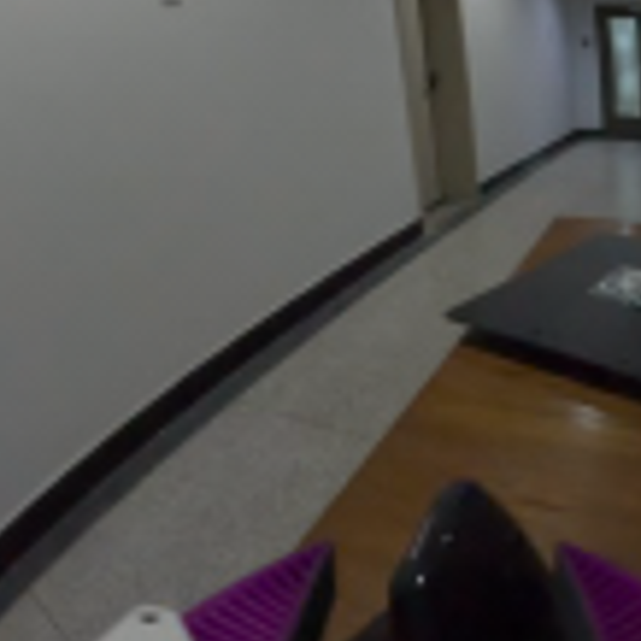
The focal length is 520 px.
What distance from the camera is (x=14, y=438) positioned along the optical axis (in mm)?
1318

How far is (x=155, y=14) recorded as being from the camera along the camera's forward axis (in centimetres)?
139.8

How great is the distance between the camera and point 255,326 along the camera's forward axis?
84.00 inches

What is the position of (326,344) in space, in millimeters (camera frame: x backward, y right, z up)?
(-2168, 22, -96)

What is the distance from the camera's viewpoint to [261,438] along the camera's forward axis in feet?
5.51

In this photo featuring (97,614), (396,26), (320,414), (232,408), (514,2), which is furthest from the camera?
(514,2)

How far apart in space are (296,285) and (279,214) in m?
0.34

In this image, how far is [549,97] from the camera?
15.732 ft

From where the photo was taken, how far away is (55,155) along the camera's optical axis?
1.29 meters

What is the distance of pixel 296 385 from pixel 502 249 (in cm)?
147.9

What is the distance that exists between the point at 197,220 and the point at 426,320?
103.9 cm

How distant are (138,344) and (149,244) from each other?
32.9 centimetres

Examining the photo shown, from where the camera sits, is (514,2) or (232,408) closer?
(232,408)

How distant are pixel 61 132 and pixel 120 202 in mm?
323

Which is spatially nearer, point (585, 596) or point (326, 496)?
point (585, 596)

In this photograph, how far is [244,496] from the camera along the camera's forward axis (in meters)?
1.45

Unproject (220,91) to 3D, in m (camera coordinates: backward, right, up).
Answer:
(-1.719, -0.400, 0.825)

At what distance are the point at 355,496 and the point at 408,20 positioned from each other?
3325 mm

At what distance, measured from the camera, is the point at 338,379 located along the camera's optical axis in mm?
1906

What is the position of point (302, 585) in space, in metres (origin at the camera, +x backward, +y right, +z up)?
(-0.127, -0.008, -0.071)

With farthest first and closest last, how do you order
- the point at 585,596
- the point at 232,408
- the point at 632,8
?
the point at 632,8
the point at 232,408
the point at 585,596

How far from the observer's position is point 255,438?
66.43 inches

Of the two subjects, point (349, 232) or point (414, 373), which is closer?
point (414, 373)
